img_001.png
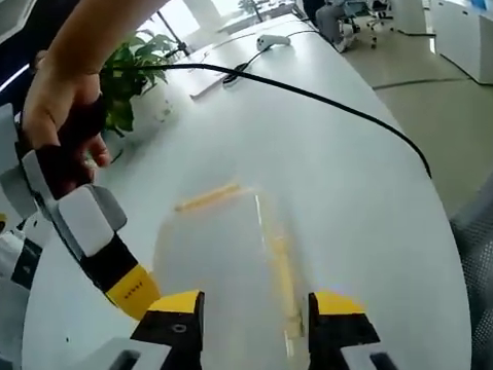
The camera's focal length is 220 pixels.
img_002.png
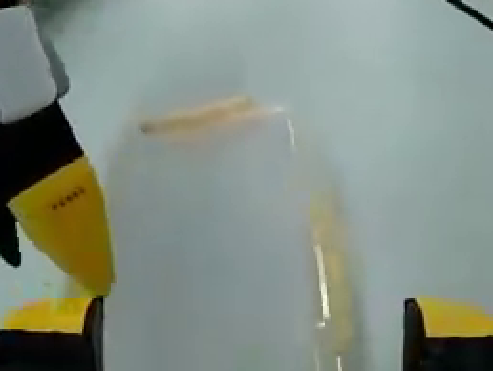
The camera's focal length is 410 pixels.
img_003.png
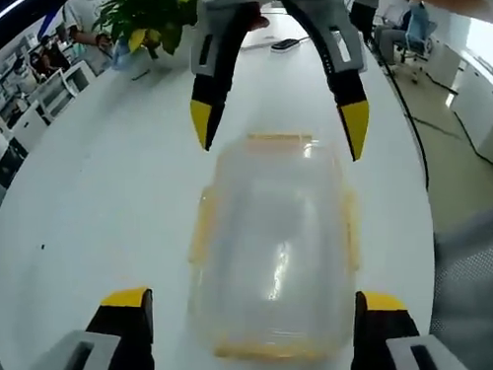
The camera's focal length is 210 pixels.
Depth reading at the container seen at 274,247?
20.1 centimeters
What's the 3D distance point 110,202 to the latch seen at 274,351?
28.4 centimeters
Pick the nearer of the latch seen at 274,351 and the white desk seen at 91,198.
the latch
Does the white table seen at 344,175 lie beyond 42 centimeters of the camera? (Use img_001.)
no
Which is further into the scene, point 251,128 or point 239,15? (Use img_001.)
point 239,15
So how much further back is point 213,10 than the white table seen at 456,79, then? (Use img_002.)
13.6 centimeters
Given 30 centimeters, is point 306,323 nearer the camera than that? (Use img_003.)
yes
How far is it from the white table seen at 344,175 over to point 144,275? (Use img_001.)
21.1 centimeters
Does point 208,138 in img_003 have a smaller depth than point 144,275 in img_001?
no
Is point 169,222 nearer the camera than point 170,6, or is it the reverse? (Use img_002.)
point 169,222
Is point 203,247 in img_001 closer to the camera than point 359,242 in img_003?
no
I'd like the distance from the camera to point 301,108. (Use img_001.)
33.5 centimeters
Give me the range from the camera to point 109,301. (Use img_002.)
24.5 centimeters
